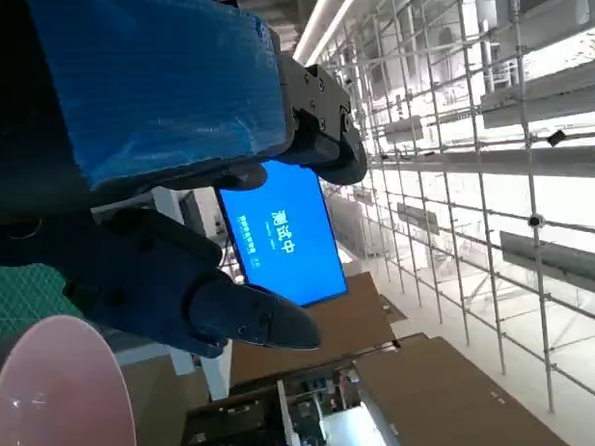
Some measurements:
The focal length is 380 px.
Question: what depth is the blue screen at (283, 246) at
[feet] Number only.
Answer: 4.0

Question: Point (510, 423) is less than 20 ft from camera, true?
Answer: Yes.

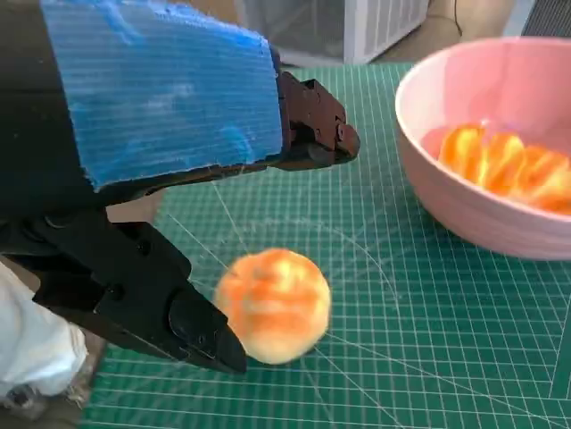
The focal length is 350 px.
Question: what depth is the bun at (274, 305) at
[feet] Number only.
Answer: 0.7

Question: The bowl at (486, 228) is less than 2 ft from camera, true?
Answer: Yes.

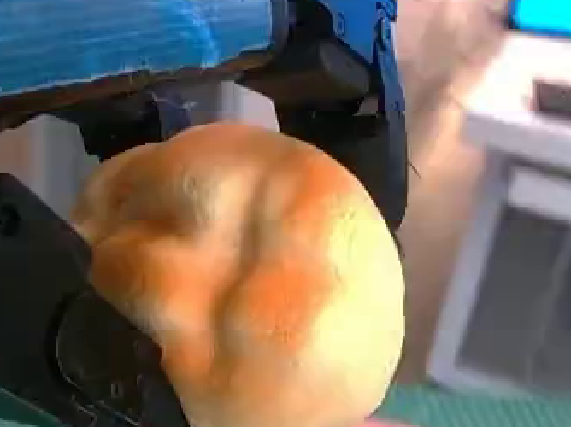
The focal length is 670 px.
Question: what depth is point (491, 108) at
[feet] Number only.
Answer: 3.2

Question: Point (530, 187) is less than 5.4 ft from camera, true?
Answer: Yes.

